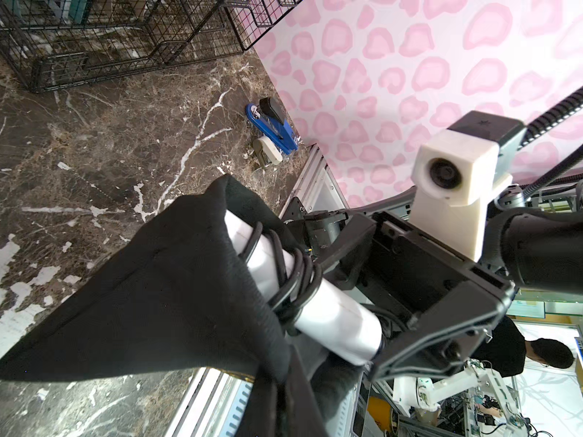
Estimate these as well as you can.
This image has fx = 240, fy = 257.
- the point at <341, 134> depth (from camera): 71cm
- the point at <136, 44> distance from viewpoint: 35cm
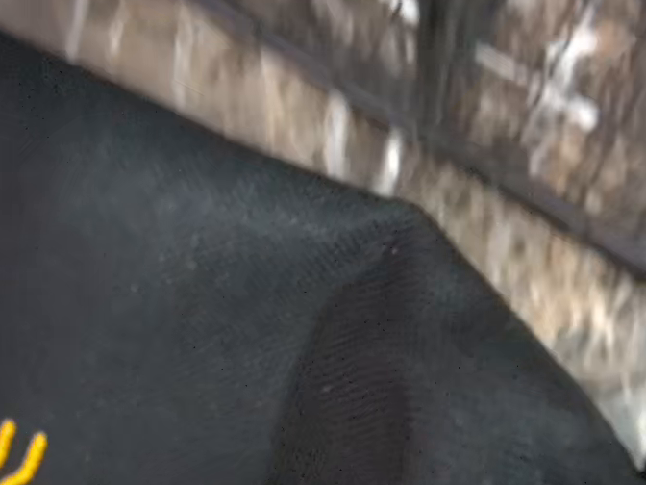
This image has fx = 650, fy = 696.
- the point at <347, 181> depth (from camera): 11cm
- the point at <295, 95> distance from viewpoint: 11cm
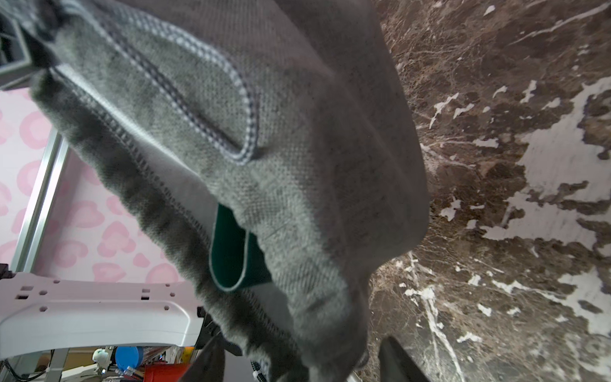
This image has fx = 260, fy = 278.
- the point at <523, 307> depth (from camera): 20cm
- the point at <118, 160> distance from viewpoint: 11cm
